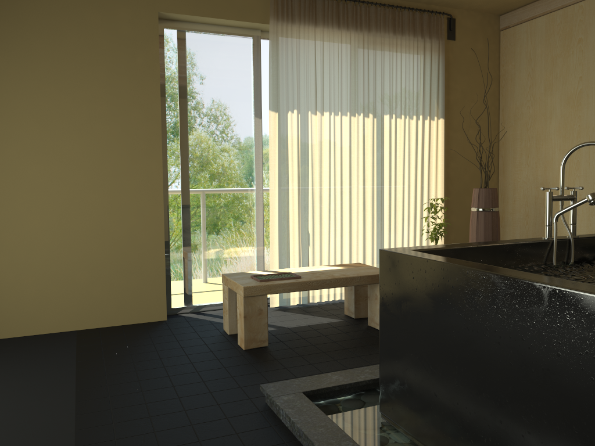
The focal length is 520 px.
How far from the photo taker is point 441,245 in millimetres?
2242

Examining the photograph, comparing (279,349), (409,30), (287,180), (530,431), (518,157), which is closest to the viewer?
(530,431)

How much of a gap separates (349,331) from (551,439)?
2.23 meters

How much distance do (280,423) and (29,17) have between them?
3.10 metres

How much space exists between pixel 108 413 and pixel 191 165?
7.25ft

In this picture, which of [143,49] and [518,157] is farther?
[518,157]

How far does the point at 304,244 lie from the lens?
14.2ft

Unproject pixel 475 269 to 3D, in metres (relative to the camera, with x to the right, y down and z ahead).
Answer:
(0.57, 0.17, 1.64)

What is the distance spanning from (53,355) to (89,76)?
190 cm

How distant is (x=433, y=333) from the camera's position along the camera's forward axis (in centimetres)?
185

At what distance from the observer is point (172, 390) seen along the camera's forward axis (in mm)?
2586

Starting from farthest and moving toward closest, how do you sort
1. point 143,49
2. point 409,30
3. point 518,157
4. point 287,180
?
point 518,157
point 409,30
point 287,180
point 143,49

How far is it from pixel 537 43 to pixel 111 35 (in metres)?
3.65

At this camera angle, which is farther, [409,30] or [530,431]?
[409,30]

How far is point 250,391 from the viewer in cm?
257

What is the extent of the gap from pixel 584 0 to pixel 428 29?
4.13ft

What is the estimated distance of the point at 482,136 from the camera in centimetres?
505

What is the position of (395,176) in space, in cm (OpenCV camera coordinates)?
(88, -35, 464)

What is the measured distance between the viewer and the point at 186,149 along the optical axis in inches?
162

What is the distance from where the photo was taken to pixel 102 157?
3706 mm

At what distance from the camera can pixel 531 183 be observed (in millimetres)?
4784

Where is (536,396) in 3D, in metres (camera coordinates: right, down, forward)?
(0.66, 0.51, 1.44)

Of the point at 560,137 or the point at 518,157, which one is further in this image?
the point at 518,157
